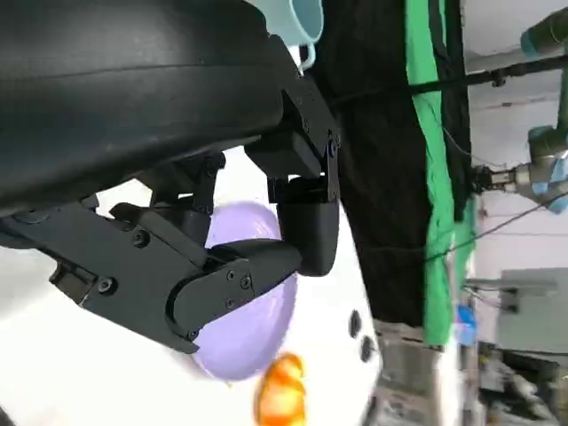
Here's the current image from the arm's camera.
Q: Which has the larger depth value, the spot at pixel column 404, row 292 or the spot at pixel column 67, row 358?
A: The spot at pixel column 404, row 292.
Q: What's the distance to the spot at pixel column 410, row 274 from the camera position? A rough figure will do.
A: 100 centimetres.
Q: The spot at pixel column 514, row 51 — depth? A rough figure will do.
A: 157 centimetres.
Q: Between the spot at pixel column 232, row 197 and the spot at pixel column 47, row 302, what's the distance? A rough figure will do.
A: 22 centimetres.
Q: How much further from the camera does the spot at pixel column 397, row 139 appear to be than the spot at pixel column 47, row 302? A rough figure will do.
A: 64 centimetres.
Q: What's the range from the camera to the spot at pixel column 232, row 197? A rough figure will do.
A: 42 centimetres.
Q: Please compute the straight-line distance between the spot at pixel column 404, row 292 and the spot at pixel column 410, row 274. A rough figure will do.
A: 6 centimetres.
